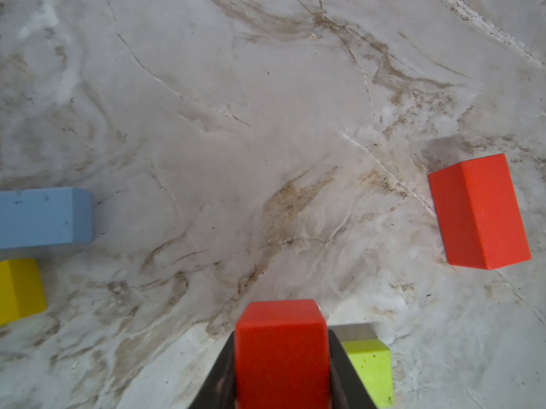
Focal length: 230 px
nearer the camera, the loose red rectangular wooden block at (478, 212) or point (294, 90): loose red rectangular wooden block at (478, 212)
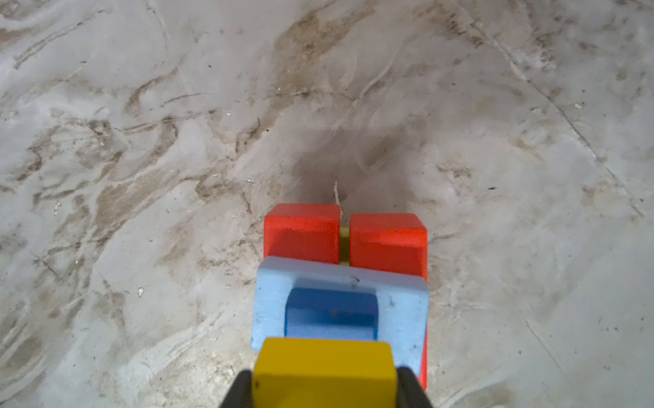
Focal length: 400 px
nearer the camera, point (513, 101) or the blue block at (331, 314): blue block at (331, 314)
